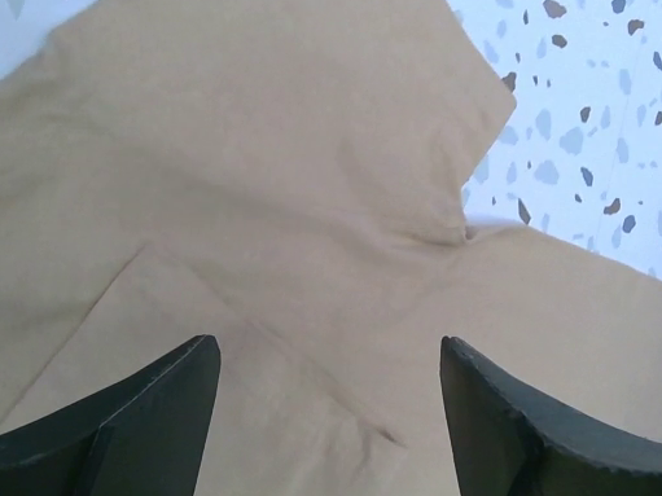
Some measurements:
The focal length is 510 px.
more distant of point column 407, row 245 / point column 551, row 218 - Point column 551, row 218.
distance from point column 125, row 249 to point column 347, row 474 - 16.6 cm.
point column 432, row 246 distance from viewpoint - 29.2 cm.
